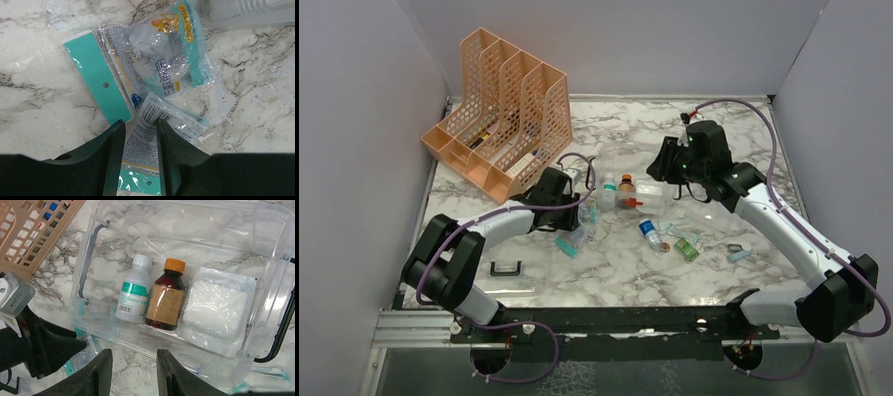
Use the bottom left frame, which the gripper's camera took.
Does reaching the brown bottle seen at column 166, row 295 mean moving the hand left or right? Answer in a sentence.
In this image, the brown bottle seen at column 166, row 295 sits on the gripper's right.
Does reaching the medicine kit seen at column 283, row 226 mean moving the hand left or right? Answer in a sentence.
In this image, the medicine kit seen at column 283, row 226 sits on the gripper's right.
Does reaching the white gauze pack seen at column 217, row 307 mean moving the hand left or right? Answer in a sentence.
In this image, the white gauze pack seen at column 217, row 307 sits on the gripper's right.
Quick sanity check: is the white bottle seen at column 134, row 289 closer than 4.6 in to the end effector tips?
No.
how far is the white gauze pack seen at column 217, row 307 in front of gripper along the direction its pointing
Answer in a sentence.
Only counting the approach direction, the white gauze pack seen at column 217, row 307 is forward of the fingertip plane by 13.2 cm.
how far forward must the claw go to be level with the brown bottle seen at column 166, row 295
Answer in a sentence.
In the pointing direction, the distance still to close between the jaws and the brown bottle seen at column 166, row 295 is 14.7 cm.
